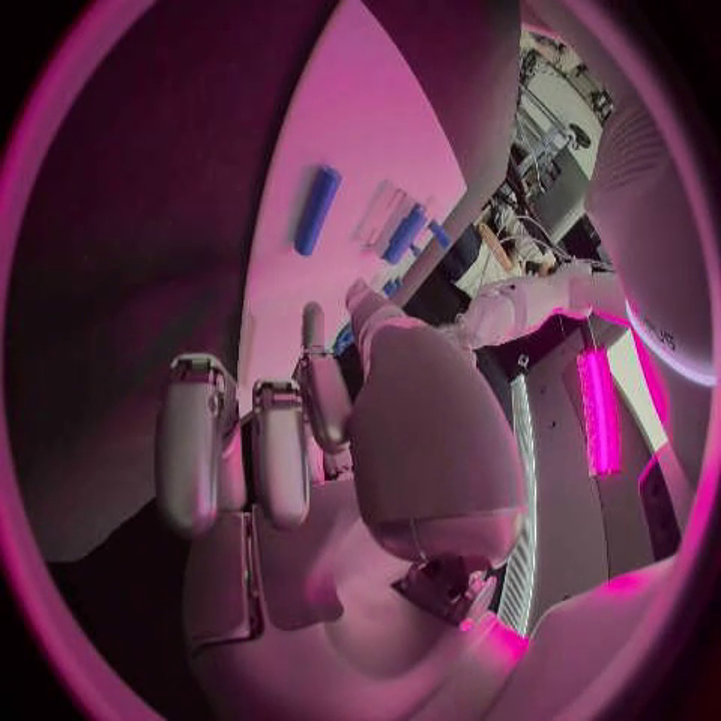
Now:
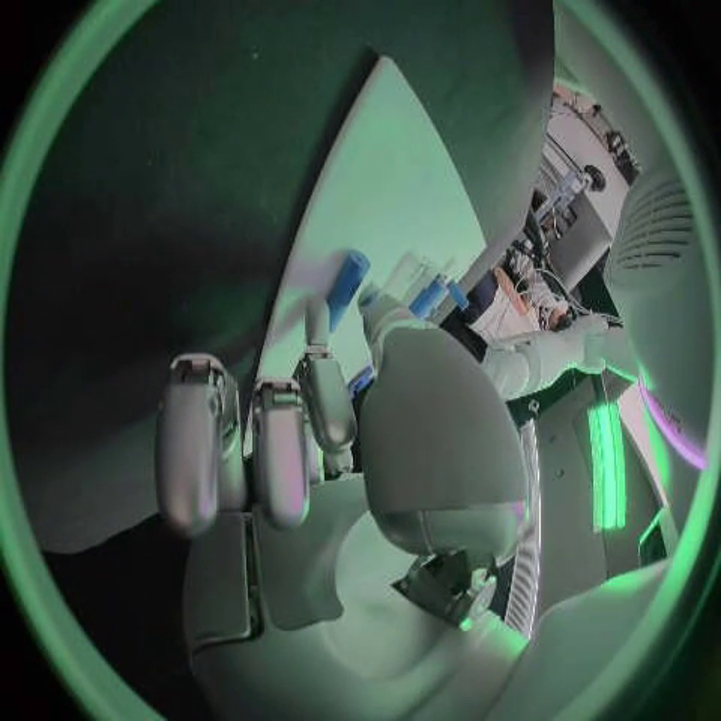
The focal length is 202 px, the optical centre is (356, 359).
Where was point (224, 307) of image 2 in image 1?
[201, 231]
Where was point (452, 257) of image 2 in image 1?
[432, 195]
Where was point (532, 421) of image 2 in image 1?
[522, 377]
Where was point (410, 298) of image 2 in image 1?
[390, 231]
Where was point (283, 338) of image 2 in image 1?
[261, 269]
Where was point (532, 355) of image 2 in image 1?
[517, 298]
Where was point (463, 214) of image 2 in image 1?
[438, 146]
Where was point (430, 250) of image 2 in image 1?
[407, 182]
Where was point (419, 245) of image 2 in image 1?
[395, 175]
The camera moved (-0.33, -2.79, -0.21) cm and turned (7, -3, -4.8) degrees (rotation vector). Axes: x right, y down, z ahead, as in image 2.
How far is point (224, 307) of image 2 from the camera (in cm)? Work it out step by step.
In image 1: (201, 231)
Lens distortion: too large to triangulate
Depth ≈ 9.2 cm
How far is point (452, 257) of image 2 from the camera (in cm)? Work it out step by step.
In image 1: (432, 195)
Lens distortion: too large to triangulate
Depth ≈ 24.8 cm
